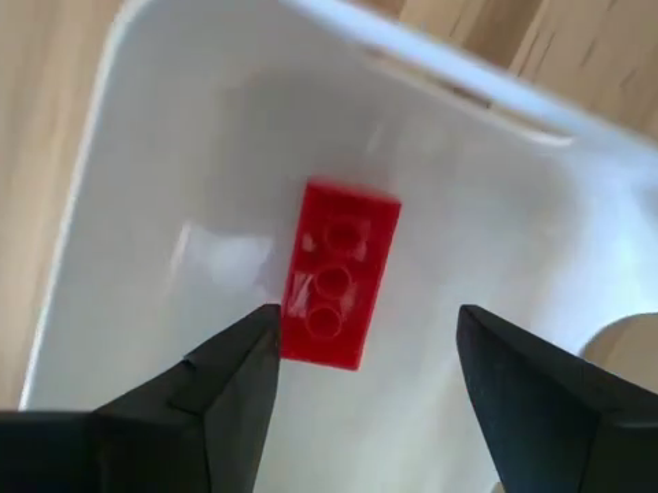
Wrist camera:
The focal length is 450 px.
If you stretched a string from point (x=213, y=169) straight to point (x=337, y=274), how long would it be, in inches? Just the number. 2.5
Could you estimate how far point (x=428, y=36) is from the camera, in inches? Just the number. 6.2
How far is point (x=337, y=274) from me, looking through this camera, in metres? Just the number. 0.150
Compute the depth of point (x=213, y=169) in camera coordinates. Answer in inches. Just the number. 6.7
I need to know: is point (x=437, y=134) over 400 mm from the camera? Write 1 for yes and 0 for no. 0
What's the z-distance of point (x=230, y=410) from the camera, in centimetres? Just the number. 6.7
